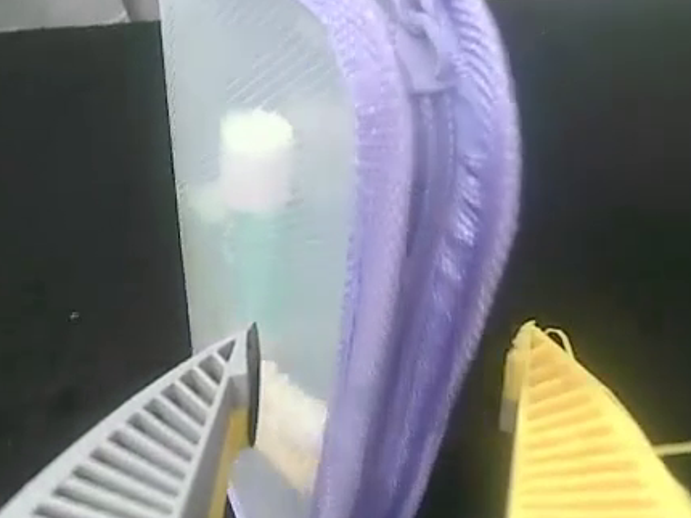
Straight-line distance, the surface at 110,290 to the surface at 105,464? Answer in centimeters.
26 cm
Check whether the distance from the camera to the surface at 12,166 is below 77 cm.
Yes
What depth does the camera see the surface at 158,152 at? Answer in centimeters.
41 cm
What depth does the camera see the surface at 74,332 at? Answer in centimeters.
32 cm
